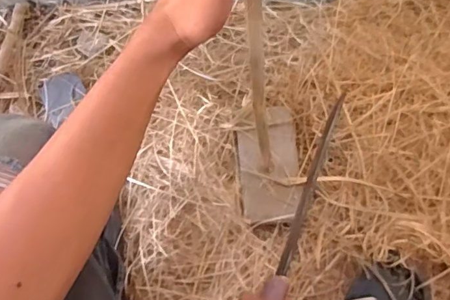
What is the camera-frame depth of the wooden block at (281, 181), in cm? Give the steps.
Edges: (269, 107), (281, 221)
Real span across the view ≈ 20.5 cm
Span in pixels = √((281 - 269)² + (221 - 107)²) = 115 px
Focal length ≈ 470 px
Depth = focal length · real span / span in pixels = 470 · 20.5 / 115 = 83.8 cm
